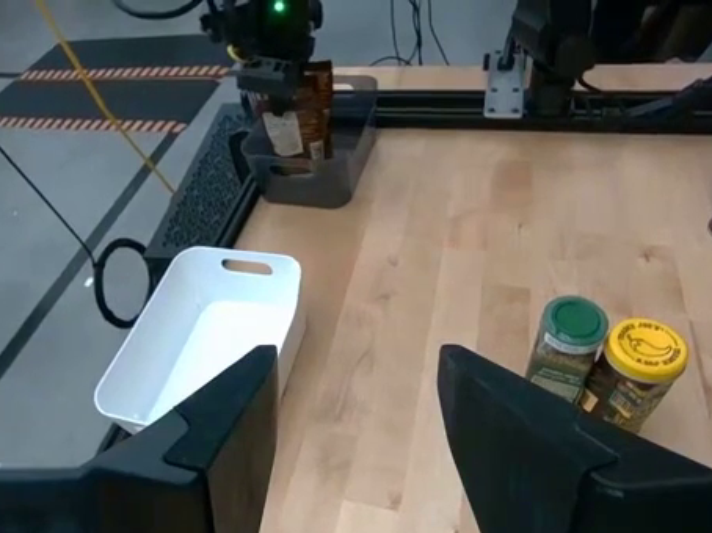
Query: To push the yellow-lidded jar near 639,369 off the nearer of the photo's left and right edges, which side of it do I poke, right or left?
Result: left
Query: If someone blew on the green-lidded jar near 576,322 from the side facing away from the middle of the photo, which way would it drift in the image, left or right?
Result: left
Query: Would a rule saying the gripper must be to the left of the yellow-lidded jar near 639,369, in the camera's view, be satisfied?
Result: yes
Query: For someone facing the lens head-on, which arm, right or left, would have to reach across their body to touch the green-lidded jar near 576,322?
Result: right
